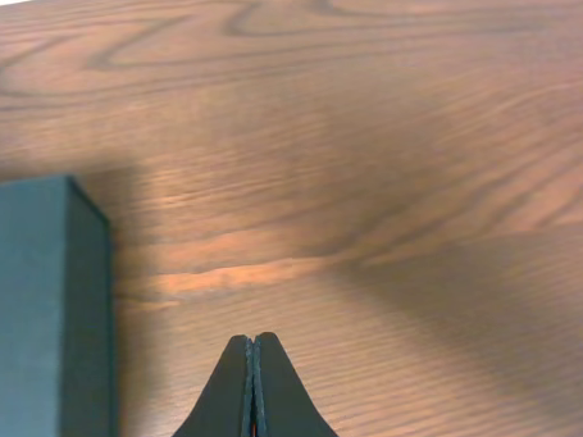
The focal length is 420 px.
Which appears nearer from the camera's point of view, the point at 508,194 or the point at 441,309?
the point at 441,309

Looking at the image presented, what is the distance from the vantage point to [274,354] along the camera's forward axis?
8.1cm

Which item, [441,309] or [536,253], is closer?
[441,309]

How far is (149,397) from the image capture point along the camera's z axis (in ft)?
0.90

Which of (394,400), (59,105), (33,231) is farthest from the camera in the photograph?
(59,105)

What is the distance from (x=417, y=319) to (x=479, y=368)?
0.164 ft

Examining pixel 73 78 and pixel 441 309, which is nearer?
pixel 441 309

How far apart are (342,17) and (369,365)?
12.83 inches

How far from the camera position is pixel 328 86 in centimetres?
38.3

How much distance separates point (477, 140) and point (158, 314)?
0.975 ft

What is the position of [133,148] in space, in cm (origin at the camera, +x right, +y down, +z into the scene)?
(-13.7, -6.1, 34.7)

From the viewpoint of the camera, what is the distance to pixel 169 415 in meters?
0.27

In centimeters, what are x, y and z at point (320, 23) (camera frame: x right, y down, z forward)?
(2.8, -19.2, 41.2)

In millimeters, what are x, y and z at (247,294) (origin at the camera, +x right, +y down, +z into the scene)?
(-33, 56, 306)

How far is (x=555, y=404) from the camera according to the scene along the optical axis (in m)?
0.29

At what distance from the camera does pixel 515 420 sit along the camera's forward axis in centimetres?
28.6

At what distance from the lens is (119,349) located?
28.4cm

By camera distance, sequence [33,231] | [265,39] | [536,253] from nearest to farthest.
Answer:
[33,231], [536,253], [265,39]

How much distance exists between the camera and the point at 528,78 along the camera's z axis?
15.66 inches

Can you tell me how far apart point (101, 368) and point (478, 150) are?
335 millimetres

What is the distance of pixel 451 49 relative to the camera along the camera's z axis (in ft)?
1.33

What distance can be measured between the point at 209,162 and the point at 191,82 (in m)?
0.09

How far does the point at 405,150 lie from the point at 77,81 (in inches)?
12.03
